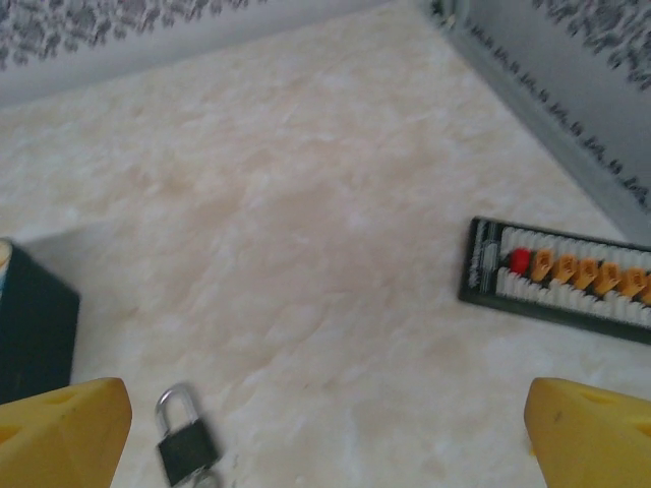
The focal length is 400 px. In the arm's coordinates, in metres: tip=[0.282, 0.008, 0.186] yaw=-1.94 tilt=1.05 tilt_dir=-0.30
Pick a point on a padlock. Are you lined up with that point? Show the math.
Padlock: at (188, 452)
Where the gripper would land if lowered vertically: (363, 471)
Offset right in the image ≈ -0.107 m
Offset up in the image ≈ 0.011 m
Image right, in the arm's axes = (cos(yaw), sin(yaw)) = (cos(-1.94), sin(-1.94)) = (-0.361, -0.933)
Image up, in the arm's axes = (-sin(yaw), cos(yaw)) = (0.933, -0.361)
Move = offset right · image right + offset up · image up = -0.107 · (-0.361, -0.933) + 0.011 · (0.933, -0.361) = (0.049, 0.096) m
Target = tip + move = (0.282, 0.008) + (0.049, 0.096) = (0.331, 0.104) m
Distance to move = √(0.049² + 0.096²) = 0.108 m
Lined up (within 0.02 m)? 0.108 ≥ 0.02, so no
